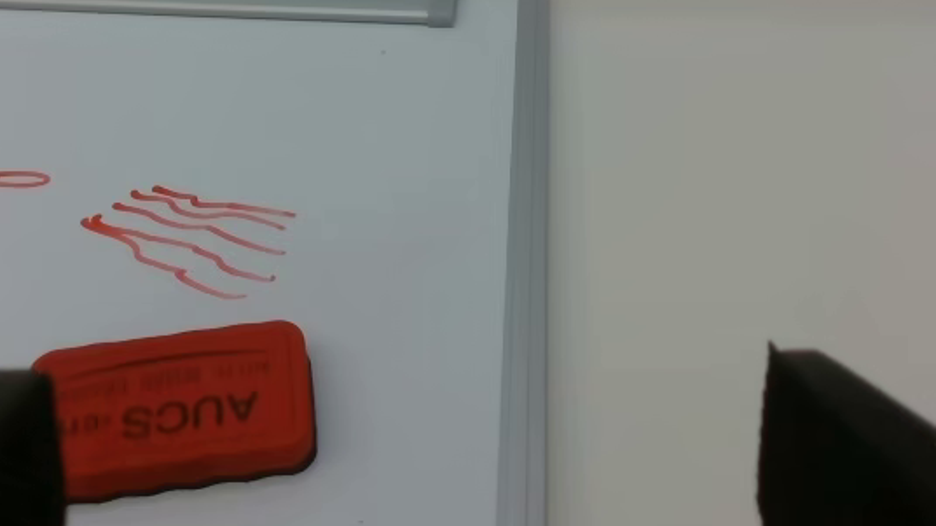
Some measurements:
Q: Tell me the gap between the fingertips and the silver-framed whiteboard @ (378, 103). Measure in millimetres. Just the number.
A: 418
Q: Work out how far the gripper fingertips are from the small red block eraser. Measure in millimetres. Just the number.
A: 283
